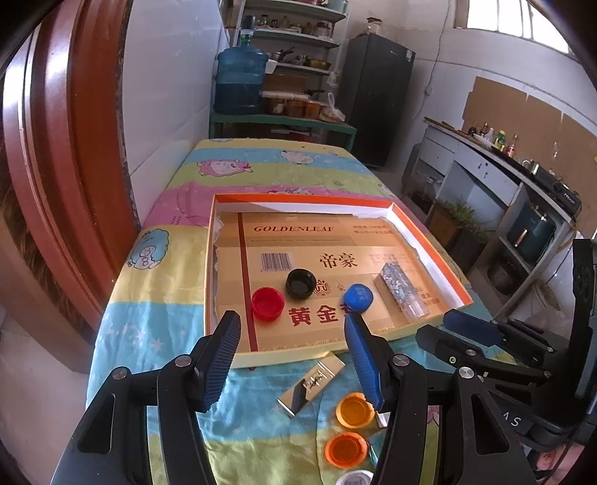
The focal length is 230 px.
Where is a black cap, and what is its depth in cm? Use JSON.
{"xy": [301, 282], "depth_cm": 23.9}
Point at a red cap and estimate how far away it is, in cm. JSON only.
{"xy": [268, 300], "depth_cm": 21.3}
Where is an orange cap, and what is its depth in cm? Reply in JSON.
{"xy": [355, 413], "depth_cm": 14.9}
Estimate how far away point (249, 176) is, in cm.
43.7
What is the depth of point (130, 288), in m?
0.200
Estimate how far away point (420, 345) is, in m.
0.145
